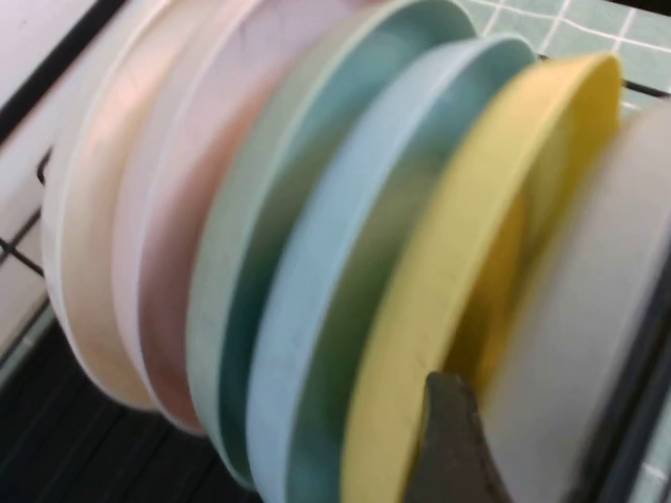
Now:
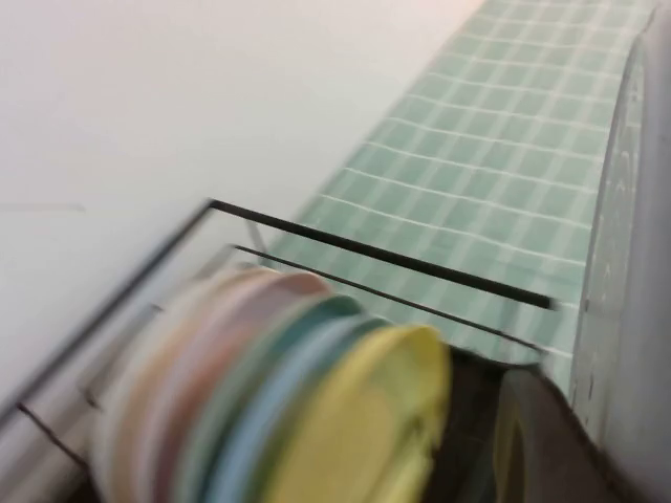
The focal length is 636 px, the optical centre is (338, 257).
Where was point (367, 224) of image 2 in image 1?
out of view
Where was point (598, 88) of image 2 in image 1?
out of view
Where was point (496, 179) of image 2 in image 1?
out of view
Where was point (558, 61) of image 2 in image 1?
out of view
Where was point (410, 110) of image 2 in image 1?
out of view
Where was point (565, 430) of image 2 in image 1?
on the gripper
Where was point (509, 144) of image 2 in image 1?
out of view
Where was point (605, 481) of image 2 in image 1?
on the gripper
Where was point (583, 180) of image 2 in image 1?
out of view
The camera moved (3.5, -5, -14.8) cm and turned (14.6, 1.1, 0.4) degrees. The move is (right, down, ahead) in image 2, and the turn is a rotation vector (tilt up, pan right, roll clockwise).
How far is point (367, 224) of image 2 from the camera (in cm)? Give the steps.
Same point in image 1: out of view, so can't triangulate
Estimated depth ≈ 68.3 cm
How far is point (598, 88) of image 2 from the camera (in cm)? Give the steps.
Same point in image 1: out of view, so can't triangulate
Estimated depth ≈ 79.5 cm
